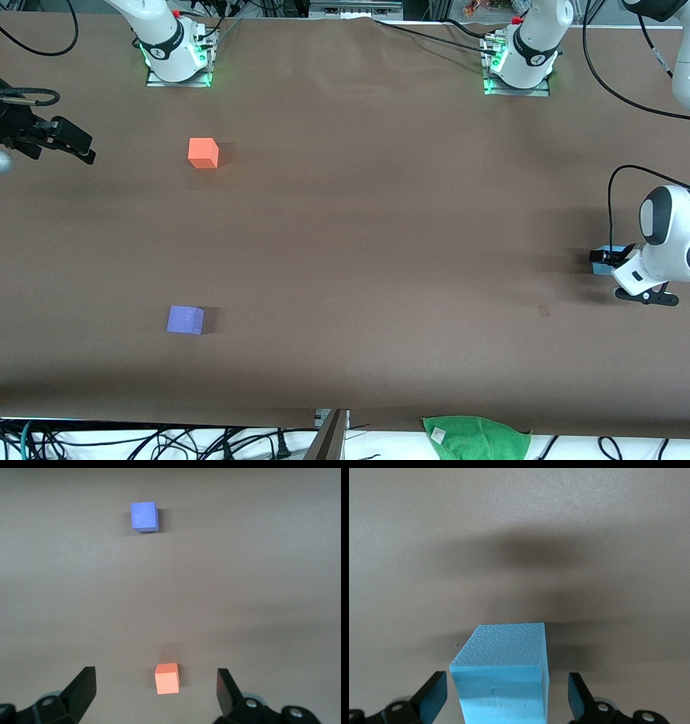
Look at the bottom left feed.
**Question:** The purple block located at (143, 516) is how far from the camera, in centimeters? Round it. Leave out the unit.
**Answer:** 51

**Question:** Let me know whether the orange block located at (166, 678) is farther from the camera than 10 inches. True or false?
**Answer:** true

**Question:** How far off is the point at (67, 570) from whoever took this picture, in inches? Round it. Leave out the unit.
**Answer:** 24

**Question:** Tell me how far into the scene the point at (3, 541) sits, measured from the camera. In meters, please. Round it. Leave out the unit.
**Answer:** 0.59

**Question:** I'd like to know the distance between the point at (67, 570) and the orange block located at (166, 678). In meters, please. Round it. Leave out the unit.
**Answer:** 0.42

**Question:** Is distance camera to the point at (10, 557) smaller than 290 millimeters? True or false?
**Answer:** false

